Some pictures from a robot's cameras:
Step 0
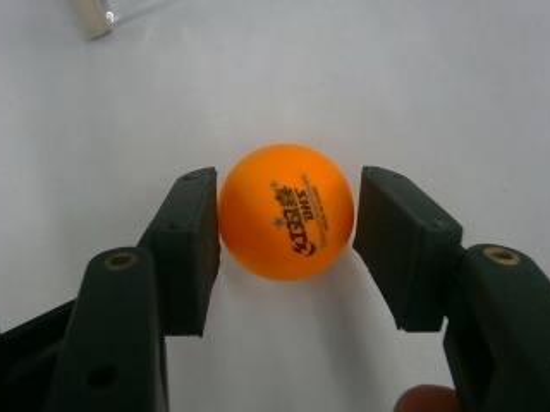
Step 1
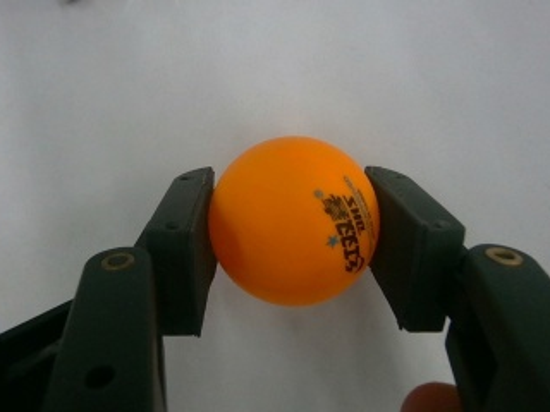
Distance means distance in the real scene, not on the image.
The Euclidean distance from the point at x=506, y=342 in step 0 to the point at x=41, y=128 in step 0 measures 153 mm.
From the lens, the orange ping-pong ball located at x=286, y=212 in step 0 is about 93 mm away.
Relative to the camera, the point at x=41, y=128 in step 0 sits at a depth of 135 mm.
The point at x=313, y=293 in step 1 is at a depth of 85 mm.
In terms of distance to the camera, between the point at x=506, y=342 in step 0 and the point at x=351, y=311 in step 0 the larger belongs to the point at x=351, y=311 in step 0.
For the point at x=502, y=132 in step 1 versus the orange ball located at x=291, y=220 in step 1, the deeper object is the point at x=502, y=132 in step 1.
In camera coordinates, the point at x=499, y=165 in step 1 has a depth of 114 mm.
